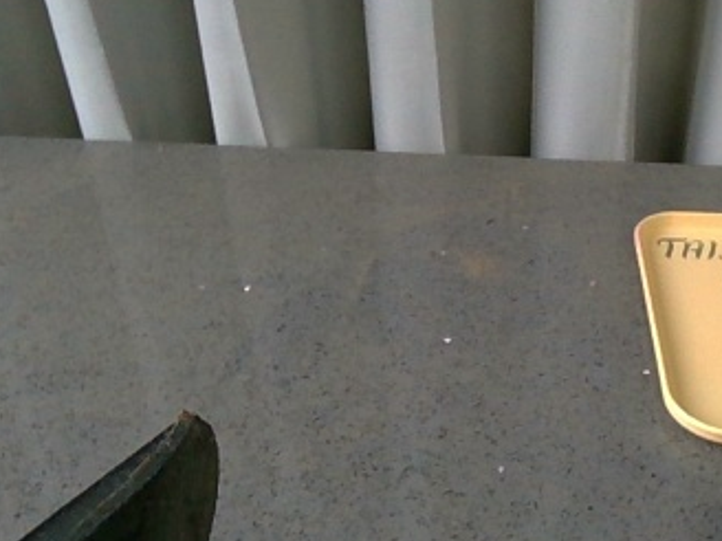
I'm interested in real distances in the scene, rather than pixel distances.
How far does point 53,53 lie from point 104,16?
0.09 meters

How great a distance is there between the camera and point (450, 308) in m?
0.55

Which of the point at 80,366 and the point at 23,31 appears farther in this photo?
the point at 23,31

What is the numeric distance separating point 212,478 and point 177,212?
0.59 metres

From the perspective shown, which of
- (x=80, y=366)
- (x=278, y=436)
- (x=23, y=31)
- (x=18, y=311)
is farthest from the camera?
(x=23, y=31)

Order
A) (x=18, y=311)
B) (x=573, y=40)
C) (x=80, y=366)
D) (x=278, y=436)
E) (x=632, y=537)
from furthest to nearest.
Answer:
(x=573, y=40) > (x=18, y=311) > (x=80, y=366) > (x=278, y=436) > (x=632, y=537)

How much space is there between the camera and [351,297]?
0.56 metres

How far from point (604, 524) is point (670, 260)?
9.31 inches

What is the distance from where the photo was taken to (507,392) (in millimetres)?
473

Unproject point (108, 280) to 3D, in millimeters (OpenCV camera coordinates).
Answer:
(-163, 6, 604)

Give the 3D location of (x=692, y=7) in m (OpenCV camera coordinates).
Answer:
(0.255, -0.204, 0.649)

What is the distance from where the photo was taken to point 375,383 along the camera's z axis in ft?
1.61

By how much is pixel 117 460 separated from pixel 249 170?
0.34 m

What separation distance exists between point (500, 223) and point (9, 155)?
43.4 cm

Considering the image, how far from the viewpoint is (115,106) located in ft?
2.52

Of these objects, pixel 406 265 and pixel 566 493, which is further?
pixel 406 265

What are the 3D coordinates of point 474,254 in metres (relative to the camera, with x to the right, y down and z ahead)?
(0.079, -0.011, 0.602)

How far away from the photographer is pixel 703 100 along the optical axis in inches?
26.41

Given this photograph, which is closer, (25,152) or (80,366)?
(80,366)

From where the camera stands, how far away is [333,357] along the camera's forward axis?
1.685ft

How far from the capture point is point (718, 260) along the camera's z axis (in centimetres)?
56.3

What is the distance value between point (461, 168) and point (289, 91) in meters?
0.15

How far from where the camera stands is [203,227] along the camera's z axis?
0.66m
